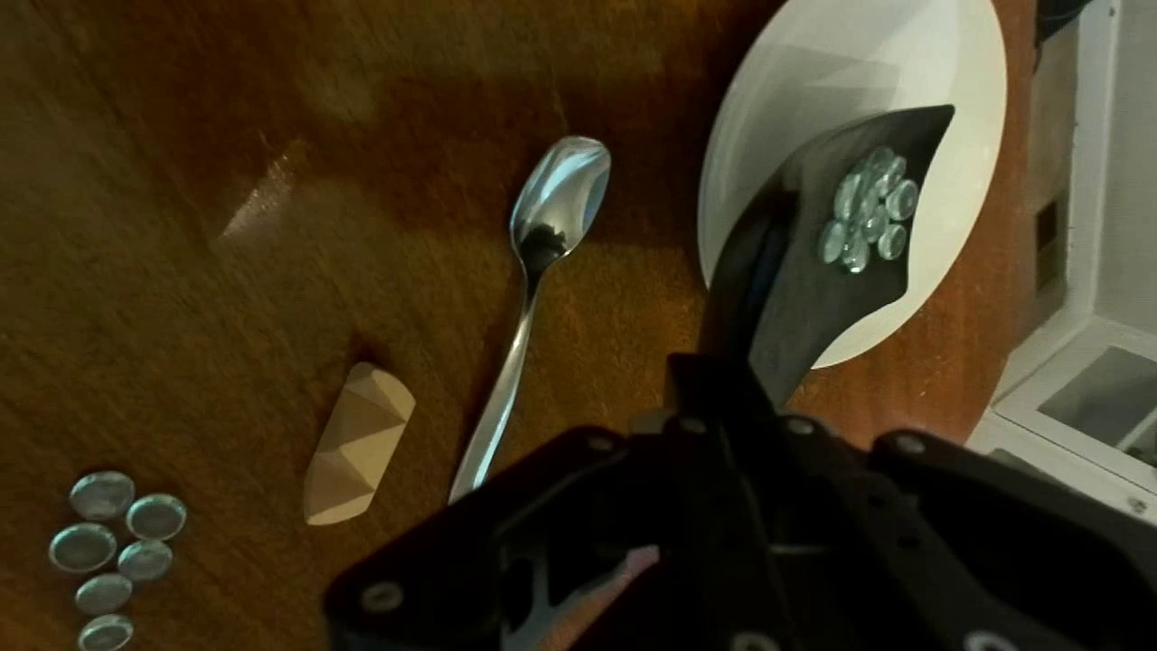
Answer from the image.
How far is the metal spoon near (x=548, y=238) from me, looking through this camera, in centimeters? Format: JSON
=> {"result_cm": 29.7}
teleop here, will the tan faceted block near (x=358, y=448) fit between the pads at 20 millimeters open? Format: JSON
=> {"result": false}
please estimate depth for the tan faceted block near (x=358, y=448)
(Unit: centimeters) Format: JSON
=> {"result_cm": 28.0}
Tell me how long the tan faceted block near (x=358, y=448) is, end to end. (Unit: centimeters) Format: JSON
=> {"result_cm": 7.5}
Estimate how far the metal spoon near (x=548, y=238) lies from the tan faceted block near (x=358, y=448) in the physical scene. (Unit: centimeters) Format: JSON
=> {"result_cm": 12.2}
